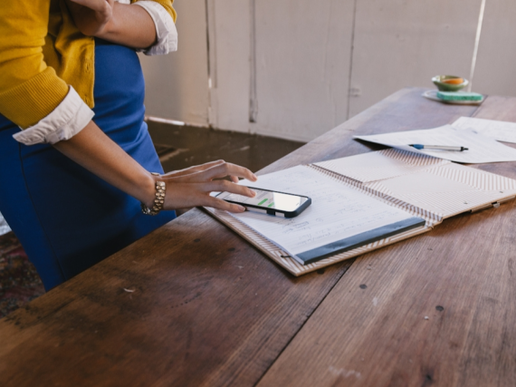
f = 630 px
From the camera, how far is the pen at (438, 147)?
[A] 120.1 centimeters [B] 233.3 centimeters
A

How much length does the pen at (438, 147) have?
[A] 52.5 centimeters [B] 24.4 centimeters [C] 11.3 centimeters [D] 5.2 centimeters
C

